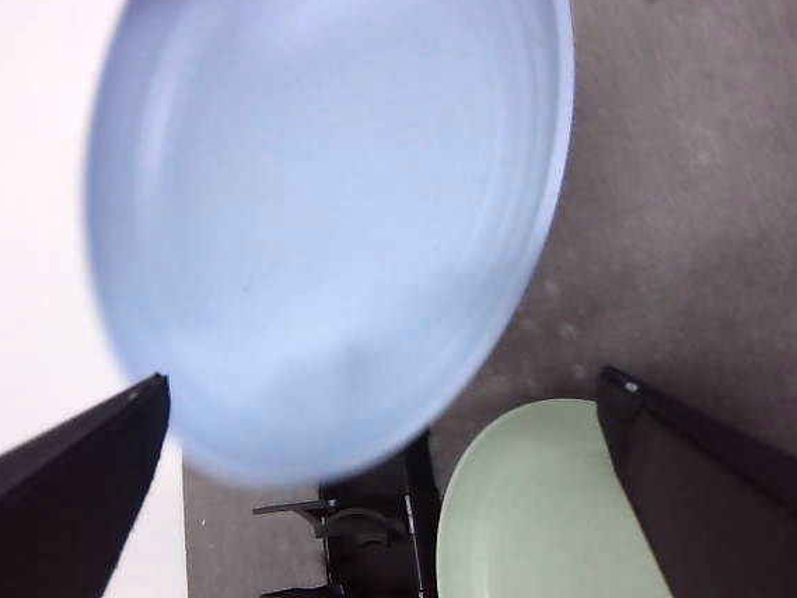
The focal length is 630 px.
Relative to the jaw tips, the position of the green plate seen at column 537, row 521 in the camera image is lower.
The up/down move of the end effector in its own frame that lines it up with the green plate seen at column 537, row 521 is 183mm down.
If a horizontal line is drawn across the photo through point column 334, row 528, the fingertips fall above it.
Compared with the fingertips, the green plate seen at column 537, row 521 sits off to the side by 83mm right.
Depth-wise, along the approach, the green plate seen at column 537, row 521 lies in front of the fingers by 162mm.
